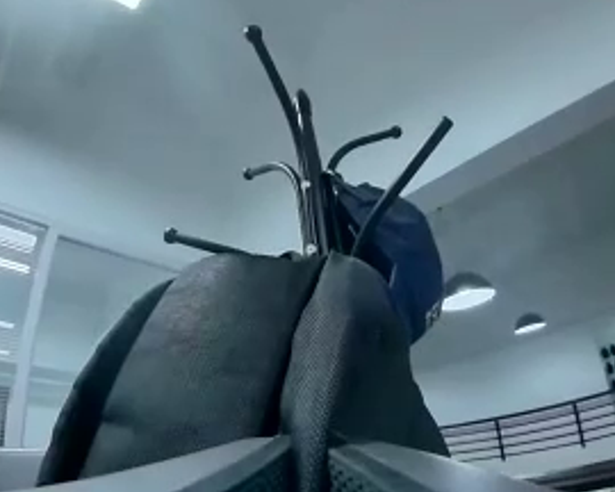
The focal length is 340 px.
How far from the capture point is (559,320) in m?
4.98

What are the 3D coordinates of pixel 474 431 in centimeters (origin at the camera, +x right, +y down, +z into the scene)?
(313.1, 342.9, 551.4)

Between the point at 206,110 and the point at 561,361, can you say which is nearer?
the point at 206,110

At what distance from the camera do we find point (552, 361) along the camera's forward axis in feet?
17.11

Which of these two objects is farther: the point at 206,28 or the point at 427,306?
the point at 206,28

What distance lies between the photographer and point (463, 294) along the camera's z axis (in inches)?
107.86

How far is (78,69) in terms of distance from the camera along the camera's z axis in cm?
182.9

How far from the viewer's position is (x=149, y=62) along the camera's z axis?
2.03 metres

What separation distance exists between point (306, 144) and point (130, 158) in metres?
2.22

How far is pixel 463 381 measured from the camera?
230.90 inches

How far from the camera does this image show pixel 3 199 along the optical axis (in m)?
1.53

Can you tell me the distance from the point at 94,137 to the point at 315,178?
228.5 centimetres

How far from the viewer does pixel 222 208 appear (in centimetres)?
266.4

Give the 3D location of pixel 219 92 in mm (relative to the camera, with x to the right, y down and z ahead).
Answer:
(-607, -1075, 2274)

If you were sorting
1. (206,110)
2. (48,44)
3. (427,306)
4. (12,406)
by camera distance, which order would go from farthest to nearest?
(206,110), (48,44), (12,406), (427,306)

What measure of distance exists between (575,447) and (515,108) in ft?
20.83

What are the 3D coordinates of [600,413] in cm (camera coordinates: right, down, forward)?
(508.5, 282.6, 447.8)

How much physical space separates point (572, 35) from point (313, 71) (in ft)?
5.16

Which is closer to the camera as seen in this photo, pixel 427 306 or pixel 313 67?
pixel 427 306

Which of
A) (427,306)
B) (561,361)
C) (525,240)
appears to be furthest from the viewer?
(561,361)

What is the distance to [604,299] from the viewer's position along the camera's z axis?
457.4 cm

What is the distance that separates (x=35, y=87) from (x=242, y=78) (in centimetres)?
136.8

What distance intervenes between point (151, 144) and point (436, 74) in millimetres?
1950
